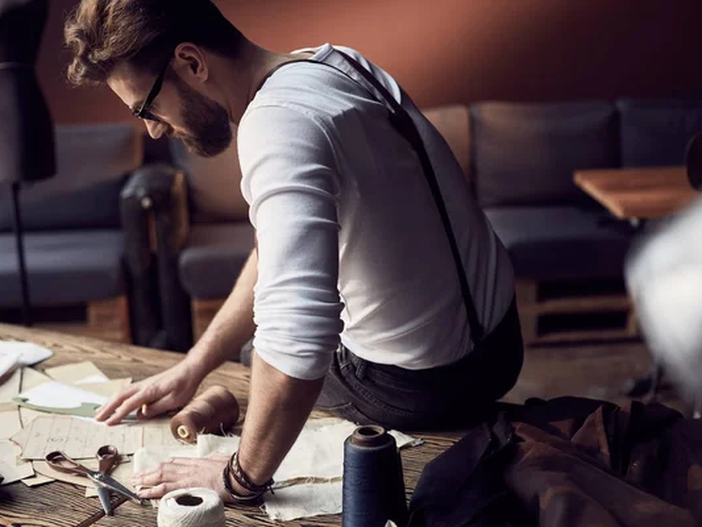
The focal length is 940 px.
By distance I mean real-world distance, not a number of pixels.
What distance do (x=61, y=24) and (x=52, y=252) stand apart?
117 centimetres

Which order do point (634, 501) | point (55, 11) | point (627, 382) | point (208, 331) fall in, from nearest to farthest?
point (634, 501) < point (208, 331) < point (627, 382) < point (55, 11)

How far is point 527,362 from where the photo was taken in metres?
3.87

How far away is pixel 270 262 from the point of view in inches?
49.8

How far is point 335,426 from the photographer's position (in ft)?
5.41

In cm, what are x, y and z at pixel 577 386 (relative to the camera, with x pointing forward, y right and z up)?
(362, 88, -48)

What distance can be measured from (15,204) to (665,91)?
326 cm

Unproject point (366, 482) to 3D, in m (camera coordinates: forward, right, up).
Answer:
(1.22, 0.02, -0.29)

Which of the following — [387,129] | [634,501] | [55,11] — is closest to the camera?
[634,501]

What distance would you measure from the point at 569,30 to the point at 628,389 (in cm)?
191

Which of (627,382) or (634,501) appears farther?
(627,382)

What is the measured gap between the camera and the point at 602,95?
15.4ft

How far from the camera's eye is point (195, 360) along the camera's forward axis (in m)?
1.79

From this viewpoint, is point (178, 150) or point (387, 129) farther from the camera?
point (178, 150)

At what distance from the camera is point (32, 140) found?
8.98 feet

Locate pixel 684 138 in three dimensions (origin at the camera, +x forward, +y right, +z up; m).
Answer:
(4.30, 1.53, 0.57)

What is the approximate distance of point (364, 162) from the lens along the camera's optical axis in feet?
4.50

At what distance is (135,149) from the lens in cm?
424

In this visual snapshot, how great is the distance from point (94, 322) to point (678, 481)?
9.79ft

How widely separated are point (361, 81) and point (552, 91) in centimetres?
336

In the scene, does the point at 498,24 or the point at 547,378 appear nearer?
the point at 547,378

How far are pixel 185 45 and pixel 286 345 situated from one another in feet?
1.66

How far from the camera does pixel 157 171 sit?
3927mm
